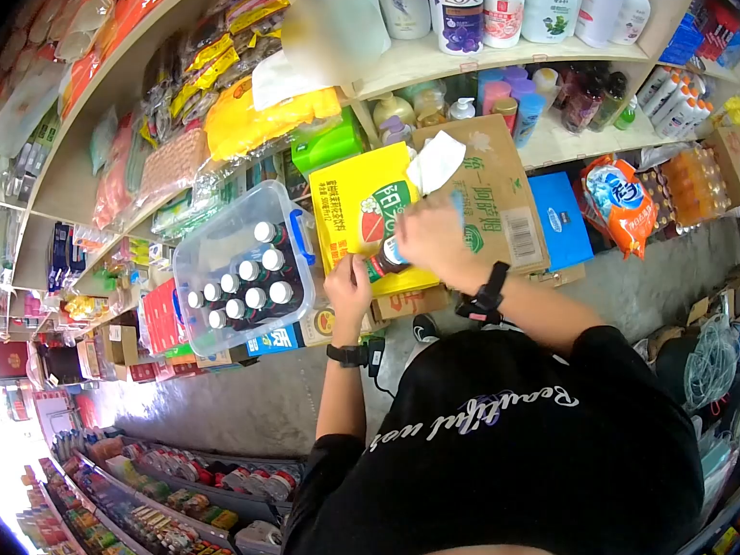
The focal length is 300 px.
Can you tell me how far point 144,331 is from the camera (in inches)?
36.61

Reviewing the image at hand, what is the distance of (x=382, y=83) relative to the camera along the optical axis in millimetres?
479

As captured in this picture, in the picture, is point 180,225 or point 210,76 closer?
point 210,76

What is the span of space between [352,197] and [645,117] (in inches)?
43.57

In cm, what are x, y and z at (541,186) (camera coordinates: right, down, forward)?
(58.3, -31.2, 84.9)

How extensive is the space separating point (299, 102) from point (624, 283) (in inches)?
63.73

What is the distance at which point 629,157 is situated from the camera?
0.852 metres

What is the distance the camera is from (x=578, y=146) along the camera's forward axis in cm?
66.6

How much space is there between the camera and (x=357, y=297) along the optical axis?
46.6cm

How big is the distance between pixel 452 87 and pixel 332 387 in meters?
0.941

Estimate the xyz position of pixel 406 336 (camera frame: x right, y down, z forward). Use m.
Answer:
(0.173, 0.283, 1.392)

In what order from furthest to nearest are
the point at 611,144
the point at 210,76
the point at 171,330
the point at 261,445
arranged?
1. the point at 261,445
2. the point at 171,330
3. the point at 611,144
4. the point at 210,76

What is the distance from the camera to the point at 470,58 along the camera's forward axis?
0.432 m

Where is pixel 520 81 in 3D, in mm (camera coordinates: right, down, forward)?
(368, -488, 544)

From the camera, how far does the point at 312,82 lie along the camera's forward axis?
0.463m

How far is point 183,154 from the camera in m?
0.553

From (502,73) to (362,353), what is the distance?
2.362 ft

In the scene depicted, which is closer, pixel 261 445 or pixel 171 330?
pixel 171 330

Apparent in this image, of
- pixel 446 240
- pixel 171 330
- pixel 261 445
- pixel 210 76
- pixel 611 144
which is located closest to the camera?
pixel 446 240

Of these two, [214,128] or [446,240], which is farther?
[214,128]

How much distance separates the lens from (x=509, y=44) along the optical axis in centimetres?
40.1

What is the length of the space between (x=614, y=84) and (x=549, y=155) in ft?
1.081

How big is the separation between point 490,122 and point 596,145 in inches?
19.00
